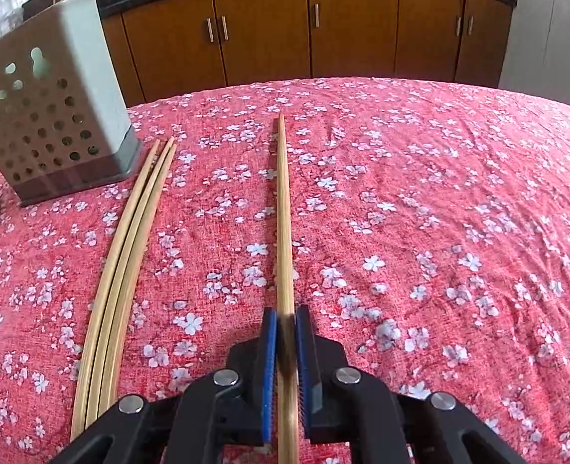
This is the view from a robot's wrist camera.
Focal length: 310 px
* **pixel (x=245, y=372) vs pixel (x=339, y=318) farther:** pixel (x=339, y=318)
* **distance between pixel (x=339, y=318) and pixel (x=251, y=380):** 6 centimetres
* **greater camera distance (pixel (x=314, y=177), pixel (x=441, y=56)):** pixel (x=441, y=56)
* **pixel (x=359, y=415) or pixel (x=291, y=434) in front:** pixel (x=359, y=415)
